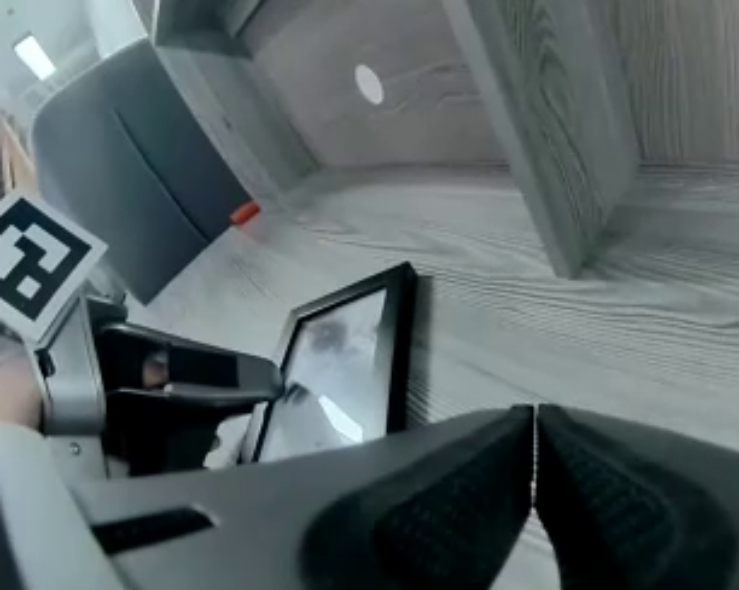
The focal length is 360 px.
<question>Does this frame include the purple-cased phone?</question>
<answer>No</answer>
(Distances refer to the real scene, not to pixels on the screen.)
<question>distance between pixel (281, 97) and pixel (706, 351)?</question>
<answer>~69.3cm</answer>
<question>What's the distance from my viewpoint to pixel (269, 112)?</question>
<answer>~64.5cm</answer>
